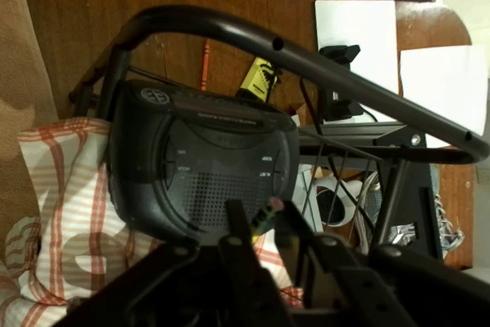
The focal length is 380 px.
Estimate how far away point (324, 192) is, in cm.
72.1
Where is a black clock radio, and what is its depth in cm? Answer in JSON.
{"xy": [203, 145], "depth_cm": 23.3}
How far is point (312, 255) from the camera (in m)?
0.126
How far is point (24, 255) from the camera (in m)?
0.400
